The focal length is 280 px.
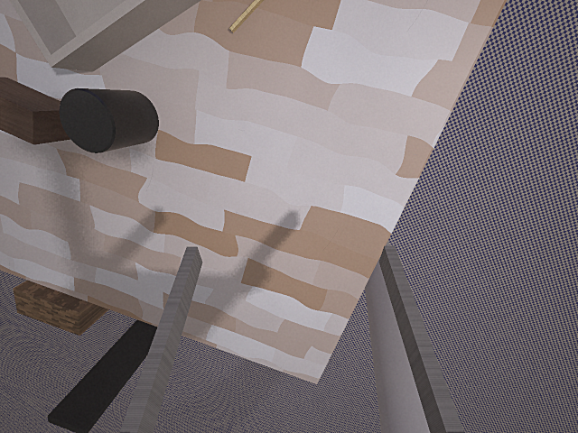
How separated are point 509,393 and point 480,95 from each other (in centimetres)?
141.2

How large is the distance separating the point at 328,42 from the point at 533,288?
1.419 meters

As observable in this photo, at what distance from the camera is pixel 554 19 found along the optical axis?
0.819m

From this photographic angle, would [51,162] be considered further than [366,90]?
Yes

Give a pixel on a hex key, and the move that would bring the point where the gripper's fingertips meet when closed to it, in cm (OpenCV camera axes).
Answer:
(245, 14), offset (-3.0, -15.2, 4.7)

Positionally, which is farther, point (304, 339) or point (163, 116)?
point (304, 339)

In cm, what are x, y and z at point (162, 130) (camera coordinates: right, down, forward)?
(-10.5, -7.1, 23.2)

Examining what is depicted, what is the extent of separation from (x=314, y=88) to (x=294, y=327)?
0.737 ft

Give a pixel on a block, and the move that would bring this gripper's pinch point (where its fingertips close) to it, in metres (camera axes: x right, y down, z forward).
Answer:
(29, 114), offset (-0.189, -0.092, 0.064)

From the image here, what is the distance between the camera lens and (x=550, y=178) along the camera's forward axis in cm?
97.8

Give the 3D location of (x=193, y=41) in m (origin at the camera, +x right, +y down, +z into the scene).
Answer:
(-0.069, -0.126, 0.202)

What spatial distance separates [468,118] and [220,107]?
3.352ft

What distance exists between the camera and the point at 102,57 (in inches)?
8.18

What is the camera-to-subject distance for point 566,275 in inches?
43.21

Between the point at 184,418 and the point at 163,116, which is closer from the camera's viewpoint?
the point at 163,116

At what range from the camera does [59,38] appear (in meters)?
0.198

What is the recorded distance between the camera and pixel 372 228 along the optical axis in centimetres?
23.2

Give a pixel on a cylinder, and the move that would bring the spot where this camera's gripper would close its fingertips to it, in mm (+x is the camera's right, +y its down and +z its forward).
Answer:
(107, 118), offset (-118, -82, 43)

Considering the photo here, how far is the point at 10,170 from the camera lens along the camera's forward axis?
275 millimetres

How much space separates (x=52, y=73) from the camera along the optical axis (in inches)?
9.04
